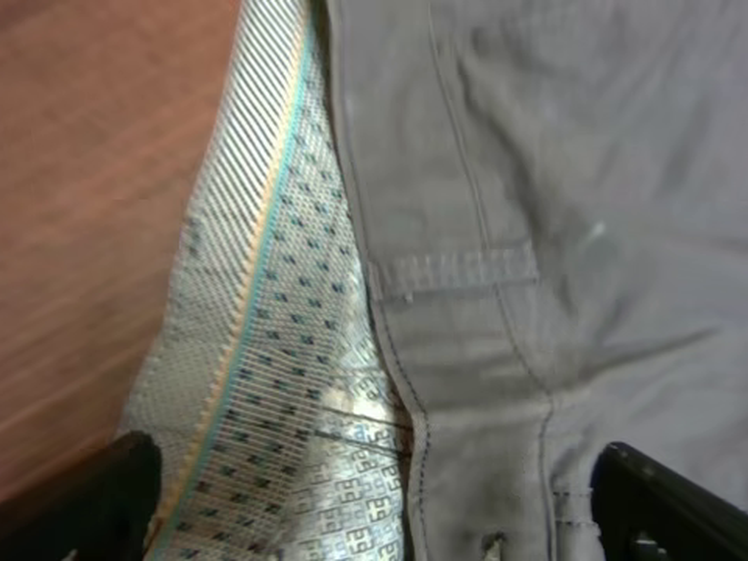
The grey cloth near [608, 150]: left or right of the hand? Tell me briefly. -> For the grey cloth, it's right.
Forward gap along the approach axis between gripper tips and the grey cloth (centimeters)? Tell me briefly. -> I'd say 10.8 cm.
Teleop check: in the wrist view, should I jog up or down to line up with the grey cloth, and how far (centimeters)? Tell me briefly. -> The grey cloth is 3.6 cm up.
